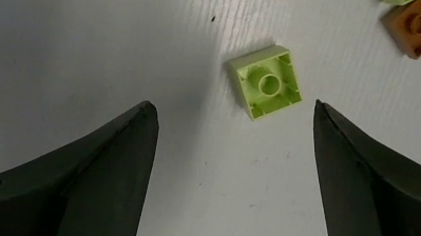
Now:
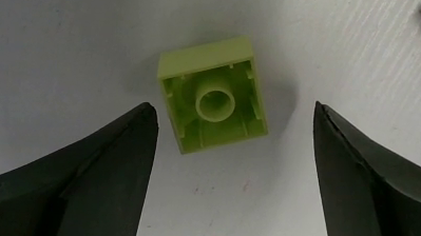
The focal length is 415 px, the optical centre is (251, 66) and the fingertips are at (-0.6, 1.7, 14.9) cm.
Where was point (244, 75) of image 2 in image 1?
[285, 65]
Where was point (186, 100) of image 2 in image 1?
[252, 83]
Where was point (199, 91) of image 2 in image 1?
[259, 76]
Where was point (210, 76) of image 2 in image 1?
[265, 67]
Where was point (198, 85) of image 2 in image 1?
[259, 73]
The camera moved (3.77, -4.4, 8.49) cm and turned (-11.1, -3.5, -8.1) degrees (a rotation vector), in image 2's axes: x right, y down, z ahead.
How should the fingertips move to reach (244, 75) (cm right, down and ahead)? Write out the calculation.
Match in image 1: (285, 65)
Lens distortion: small
With the camera's turn undone = (285, 65) rotated by (11.1, 3.5, 8.1) degrees = (317, -10)
Parallax in y = -10 − 75 = -85 px
Pixels from centre = -10 − 66 = -76 px
Depth = (focal length × move down − pixels from centre × move ahead) ÷ parallax = (415 × (-4.4) − (-76) × 8.49) ÷ (-85) = (-1826 − (-645.24)) ÷ (-85) = -1180.76 ÷ (-85) = 13.9 cm
Right of the camera = (x − centre x) × depth ÷ focal length = (244 − 251) × 13.9 ÷ 415 = -0.2 cm
Down from the camera = (y − centre y) × depth ÷ focal length = (75 − 66) × 13.9 ÷ 415 = 0.3 cm
From the fingertips = (right, down, depth) − fingertips = (-0.2, 0.3, 13.9) − (-0.6, 1.7, 14.9) = (0.4, -1.4, -1.0) cm
Between the fingers? maybe
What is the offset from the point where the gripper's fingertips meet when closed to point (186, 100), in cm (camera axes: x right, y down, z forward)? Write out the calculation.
Match in image 1: (252, 83)
Lens distortion: small
With the camera's turn undone = (252, 83) rotated by (11.1, 3.5, 8.1) degrees = (281, 4)
Parallax in y = 4 − 100 = -96 px
Pixels from centre = 4 − 66 = -62 px
Depth = (focal length × move down − pixels from centre × move ahead) ÷ parallax = (415 × (-4.4) − (-62) × 8.49) ÷ (-96) = (-1826 − (-526.38)) ÷ (-96) = -1299.62 ÷ (-96) = 13.5 cm
Right of the camera = (x − centre x) × depth ÷ focal length = (186 − 251) × 13.5 ÷ 415 = -2.1 cm
Down from the camera = (y − centre y) × depth ÷ focal length = (100 − 66) × 13.5 ÷ 415 = 1.1 cm
From the fingertips = (right, down, depth) − fingertips = (-2.1, 1.1, 13.5) − (-0.6, 1.7, 14.9) = (-1.5, -0.6, -1.4) cm
Between the fingers? maybe
